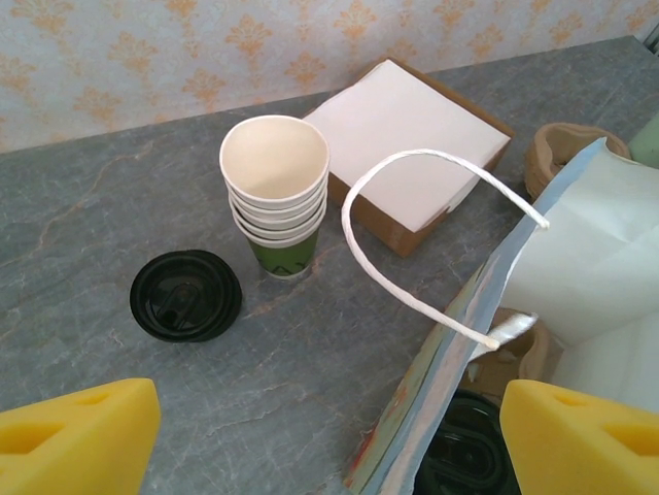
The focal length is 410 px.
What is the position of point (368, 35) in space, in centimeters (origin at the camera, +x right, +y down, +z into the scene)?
(6.0, -29.4, 55.7)

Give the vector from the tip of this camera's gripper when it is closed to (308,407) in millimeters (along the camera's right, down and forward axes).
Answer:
(-17, 121, 301)

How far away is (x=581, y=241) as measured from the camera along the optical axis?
26.3 cm

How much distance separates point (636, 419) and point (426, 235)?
0.410m

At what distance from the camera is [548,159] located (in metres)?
0.456

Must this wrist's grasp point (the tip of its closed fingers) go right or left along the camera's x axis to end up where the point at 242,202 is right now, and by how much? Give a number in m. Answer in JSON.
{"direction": "left", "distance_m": 0.065}

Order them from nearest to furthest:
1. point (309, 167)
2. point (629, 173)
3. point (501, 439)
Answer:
point (629, 173)
point (501, 439)
point (309, 167)

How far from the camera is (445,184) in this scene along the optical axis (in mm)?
470

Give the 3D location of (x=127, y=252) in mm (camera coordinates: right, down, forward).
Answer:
(-230, 4, 470)

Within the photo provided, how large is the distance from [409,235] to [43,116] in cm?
49.6

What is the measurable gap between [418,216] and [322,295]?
13.7cm

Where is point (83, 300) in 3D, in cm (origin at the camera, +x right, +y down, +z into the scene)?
(-26.4, 5.7, 44.1)

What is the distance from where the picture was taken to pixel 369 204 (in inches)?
17.90

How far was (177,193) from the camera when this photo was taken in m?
0.512

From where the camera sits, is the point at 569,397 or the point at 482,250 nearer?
the point at 569,397

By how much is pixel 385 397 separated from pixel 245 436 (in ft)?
0.459

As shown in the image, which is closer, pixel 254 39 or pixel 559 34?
pixel 254 39

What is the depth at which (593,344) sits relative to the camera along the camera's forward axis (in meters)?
0.336

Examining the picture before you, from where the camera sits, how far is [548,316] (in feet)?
1.166

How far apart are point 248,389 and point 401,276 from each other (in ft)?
0.673

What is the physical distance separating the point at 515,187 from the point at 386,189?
0.640 feet

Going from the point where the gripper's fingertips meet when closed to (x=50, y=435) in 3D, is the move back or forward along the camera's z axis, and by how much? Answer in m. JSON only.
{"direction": "back", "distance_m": 0.024}

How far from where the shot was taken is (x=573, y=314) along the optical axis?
0.331 m

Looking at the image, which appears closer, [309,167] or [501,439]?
[501,439]

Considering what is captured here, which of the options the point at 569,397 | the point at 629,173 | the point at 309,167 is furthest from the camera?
the point at 309,167

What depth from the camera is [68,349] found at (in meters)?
0.415

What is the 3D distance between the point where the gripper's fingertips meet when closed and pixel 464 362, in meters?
0.088
